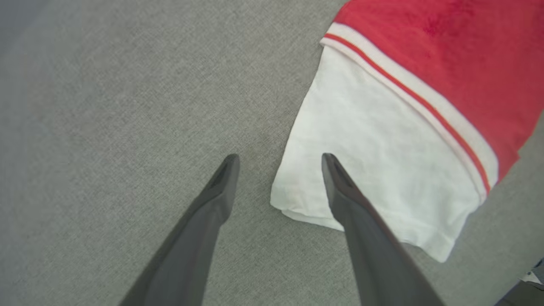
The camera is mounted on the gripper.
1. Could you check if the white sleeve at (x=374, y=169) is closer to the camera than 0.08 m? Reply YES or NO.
NO
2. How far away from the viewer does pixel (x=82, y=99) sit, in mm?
157 mm
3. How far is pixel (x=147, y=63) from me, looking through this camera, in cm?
15.5 cm
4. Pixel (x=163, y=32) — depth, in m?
0.155 m
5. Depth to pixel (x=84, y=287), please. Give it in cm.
15.5 cm
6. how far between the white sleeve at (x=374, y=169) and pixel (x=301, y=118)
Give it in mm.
62 mm
